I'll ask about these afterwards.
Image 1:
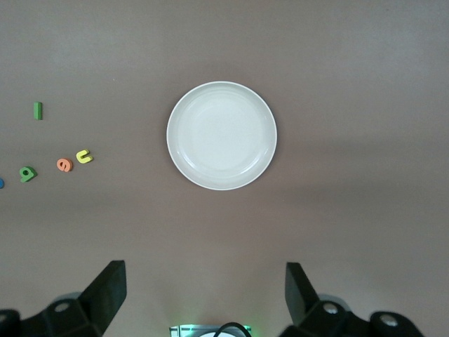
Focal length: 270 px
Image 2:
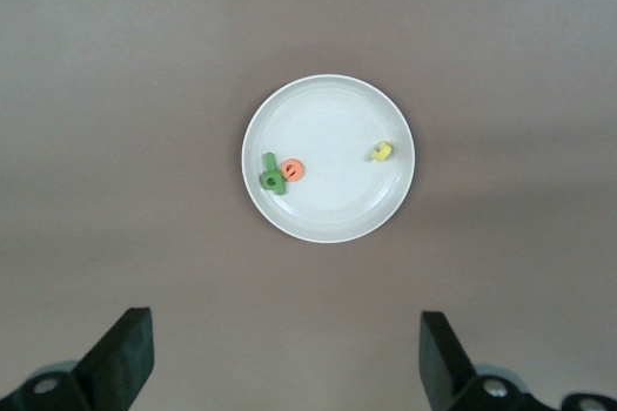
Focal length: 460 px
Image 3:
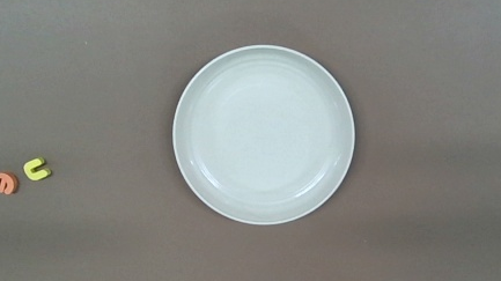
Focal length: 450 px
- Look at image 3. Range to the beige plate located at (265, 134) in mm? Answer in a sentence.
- The depth is 508 millimeters.
